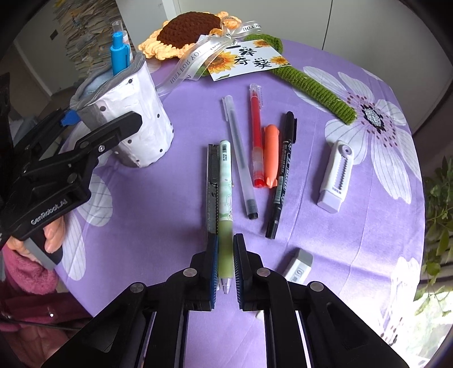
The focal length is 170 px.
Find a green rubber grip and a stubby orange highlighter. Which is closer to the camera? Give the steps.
Green rubber grip: at (226, 247), depth ≈ 12.2 cm
Stubby orange highlighter: at (271, 154), depth ≈ 14.8 cm
Comparison: 12.2 < 14.8
Closer to the camera: green rubber grip
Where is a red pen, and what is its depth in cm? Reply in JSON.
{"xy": [256, 136], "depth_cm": 16.2}
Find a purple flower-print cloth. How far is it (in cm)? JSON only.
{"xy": [326, 226], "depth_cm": 13.1}
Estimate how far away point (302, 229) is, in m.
0.132
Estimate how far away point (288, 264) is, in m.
0.125
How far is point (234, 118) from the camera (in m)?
0.178
